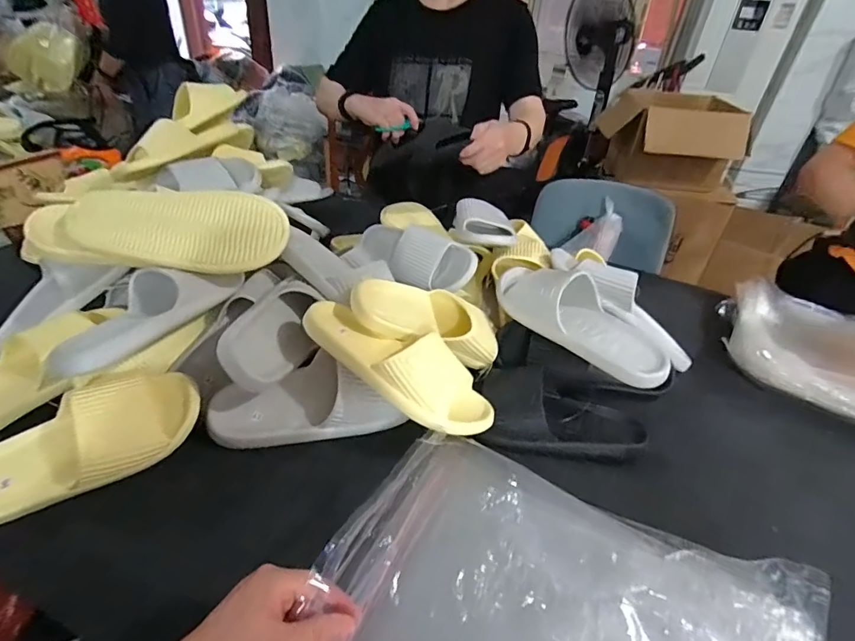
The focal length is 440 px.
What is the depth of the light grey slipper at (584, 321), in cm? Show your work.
Edges: (505, 273), (671, 369)
Real span across the view ≈ 27.2 cm
Span in the image = √((671 − 505)² + (369 − 273)²) = 192 px
Distance from the camera = focal length × real span ÷ span in the image = 440 × 27.2 ÷ 192 = 62.3 cm
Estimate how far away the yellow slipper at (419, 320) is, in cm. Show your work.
Edges: (350, 291), (497, 344)
Real span across the view ≈ 22.4 cm
Span in the image = √((497 − 350)² + (344 − 291)²) = 156 px
Distance from the camera = focal length × real span ÷ span in the image = 440 × 22.4 ÷ 156 = 63.2 cm
